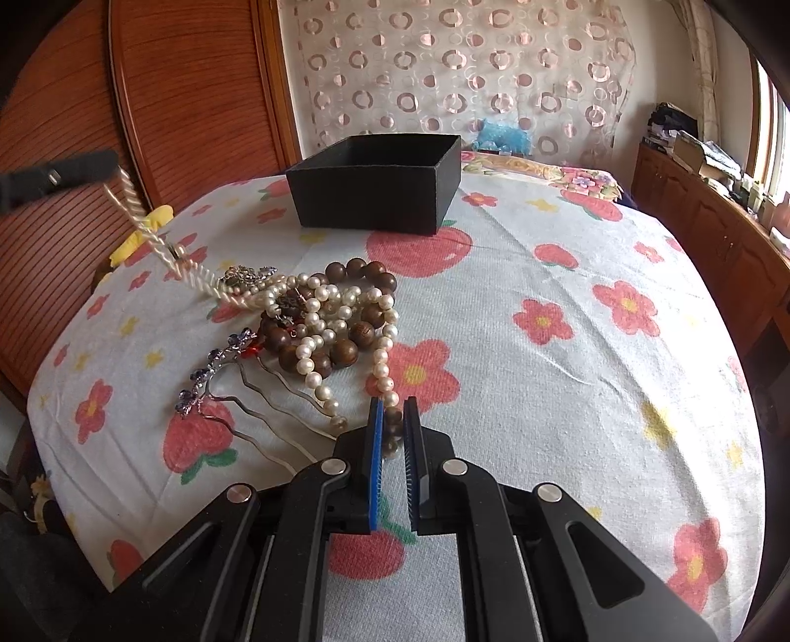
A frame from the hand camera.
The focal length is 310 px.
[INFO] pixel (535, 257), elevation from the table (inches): 0
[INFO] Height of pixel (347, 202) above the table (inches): 1
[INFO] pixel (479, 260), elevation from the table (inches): 0
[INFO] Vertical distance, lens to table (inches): 5
